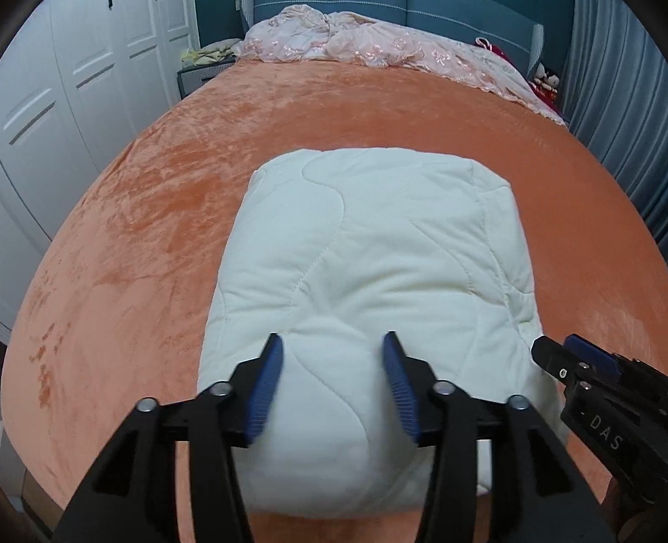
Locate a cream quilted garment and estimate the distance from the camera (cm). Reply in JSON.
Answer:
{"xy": [374, 281], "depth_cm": 12.8}

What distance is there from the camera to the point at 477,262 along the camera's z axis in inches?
5.31

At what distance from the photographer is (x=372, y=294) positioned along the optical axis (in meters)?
0.126

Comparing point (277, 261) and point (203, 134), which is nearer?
point (277, 261)

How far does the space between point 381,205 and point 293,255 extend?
6.0 centimetres

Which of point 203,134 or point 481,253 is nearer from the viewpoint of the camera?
point 481,253

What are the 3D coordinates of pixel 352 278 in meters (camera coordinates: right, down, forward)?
(0.009, 0.003, 0.131)

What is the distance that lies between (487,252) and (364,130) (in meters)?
0.403

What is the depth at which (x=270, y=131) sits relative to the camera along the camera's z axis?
1.438 ft

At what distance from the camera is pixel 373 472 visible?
0.282ft

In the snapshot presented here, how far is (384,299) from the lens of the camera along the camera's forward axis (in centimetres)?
12.4

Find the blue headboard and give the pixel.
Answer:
(439, 11)

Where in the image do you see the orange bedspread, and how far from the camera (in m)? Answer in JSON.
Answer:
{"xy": [151, 231], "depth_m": 0.285}

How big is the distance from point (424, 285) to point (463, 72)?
1331 millimetres

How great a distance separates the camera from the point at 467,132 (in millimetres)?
498

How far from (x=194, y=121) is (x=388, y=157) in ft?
1.780

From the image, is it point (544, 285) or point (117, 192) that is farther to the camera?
point (117, 192)

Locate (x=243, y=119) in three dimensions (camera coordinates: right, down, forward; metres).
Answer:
(-0.194, -0.328, 0.479)

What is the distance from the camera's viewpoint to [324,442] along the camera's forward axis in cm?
9.3

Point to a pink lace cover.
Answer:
(374,46)

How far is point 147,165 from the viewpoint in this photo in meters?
0.376
